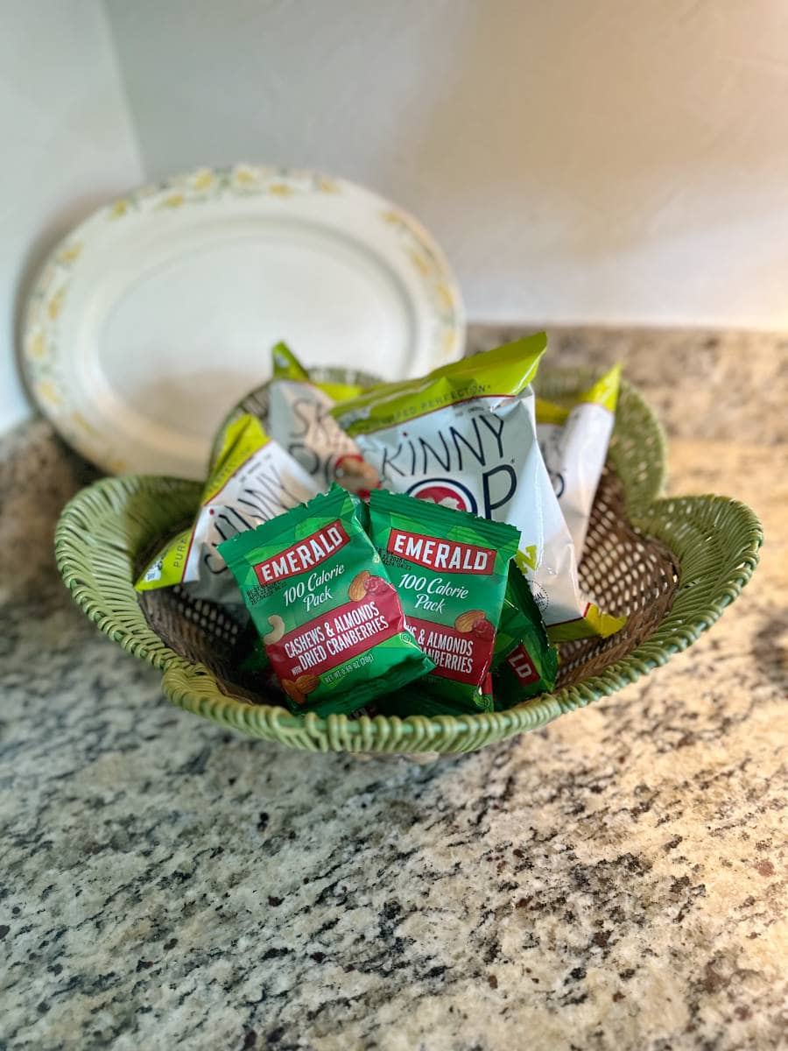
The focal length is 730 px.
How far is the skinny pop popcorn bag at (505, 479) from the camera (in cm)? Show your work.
Edges: (481, 352), (561, 642)
True span ≈ 24.2 cm
Apparent span = √((561 − 481)² + (642 − 352)²) = 301 px
Distance from the camera = focal length × true span / apparent span = 730 × 24.2 / 301 = 58.7 cm
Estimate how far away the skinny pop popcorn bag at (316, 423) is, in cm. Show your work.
Edges: (271, 360), (379, 487)
True span ≈ 15.6 cm
Apparent span = √((379 − 271)² + (487 − 360)²) = 167 px
Distance from the camera = focal length × true span / apparent span = 730 × 15.6 / 167 = 68.2 cm
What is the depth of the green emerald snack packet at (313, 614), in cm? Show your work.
Edges: (283, 513), (368, 704)
True span ≈ 14.7 cm
Apparent span = √((368 − 283)² + (704 − 513)²) = 209 px
Distance from the camera = focal length × true span / apparent span = 730 × 14.7 / 209 = 51.3 cm
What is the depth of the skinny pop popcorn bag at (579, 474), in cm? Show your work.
Edges: (612, 367), (579, 561)
True span ≈ 18.3 cm
Apparent span = √((612 − 579)² + (561 − 367)²) = 197 px
Distance from the camera = focal length × true span / apparent span = 730 × 18.3 / 197 = 67.8 cm
